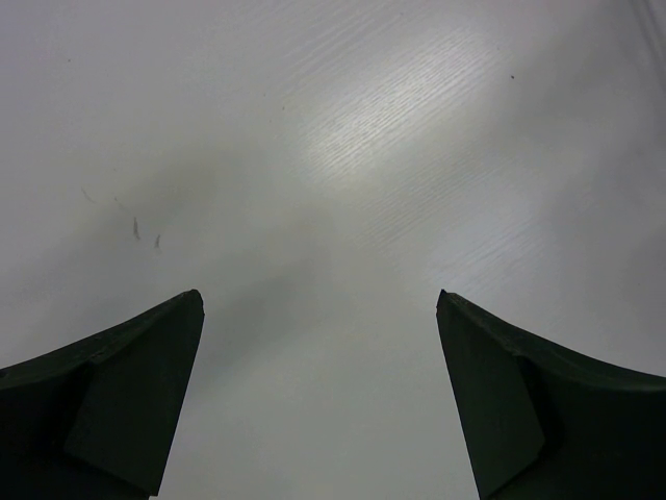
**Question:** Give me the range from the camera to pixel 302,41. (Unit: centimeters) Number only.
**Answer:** 28.4

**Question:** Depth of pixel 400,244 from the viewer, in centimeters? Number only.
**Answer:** 32.0

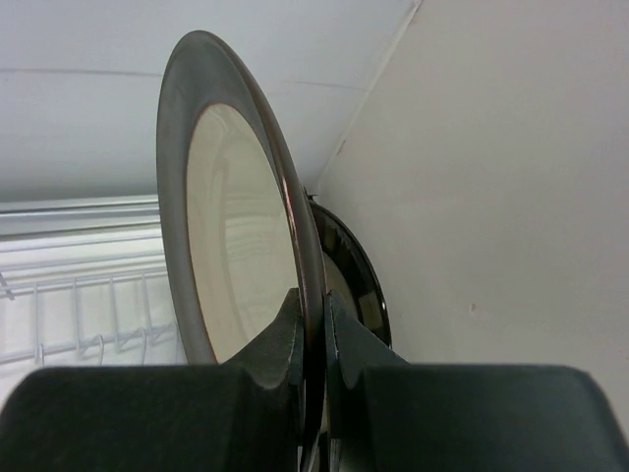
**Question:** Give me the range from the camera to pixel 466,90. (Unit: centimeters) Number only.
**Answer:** 35.7

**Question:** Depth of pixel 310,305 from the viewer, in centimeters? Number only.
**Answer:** 10.8

